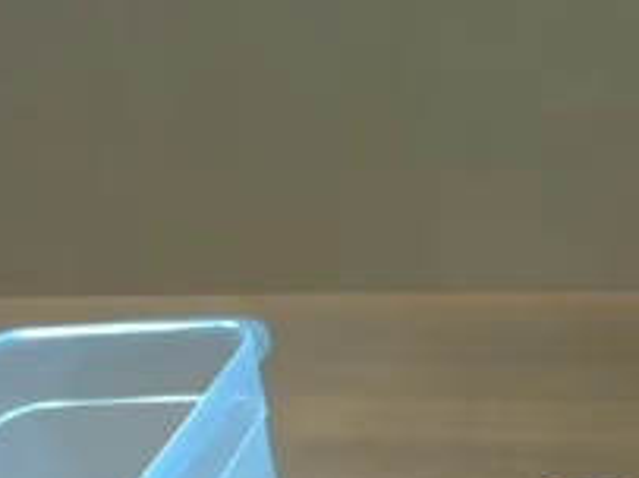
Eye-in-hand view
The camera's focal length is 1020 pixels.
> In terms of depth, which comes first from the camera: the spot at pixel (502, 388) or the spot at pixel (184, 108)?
The spot at pixel (502, 388).
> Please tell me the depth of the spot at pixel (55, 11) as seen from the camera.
About 68.4 cm.
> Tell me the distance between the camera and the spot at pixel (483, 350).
About 56.4 cm.
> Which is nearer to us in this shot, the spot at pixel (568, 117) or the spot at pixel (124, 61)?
The spot at pixel (568, 117).
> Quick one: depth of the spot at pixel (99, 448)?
About 45.0 cm.
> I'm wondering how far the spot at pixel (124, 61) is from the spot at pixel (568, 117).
About 28.0 cm.
